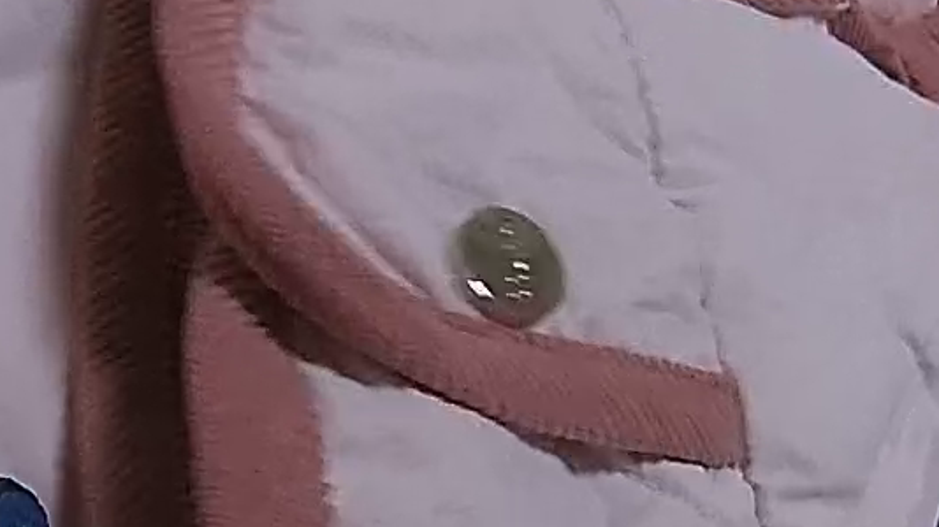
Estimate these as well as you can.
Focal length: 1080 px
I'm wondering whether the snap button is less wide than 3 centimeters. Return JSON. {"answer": true}
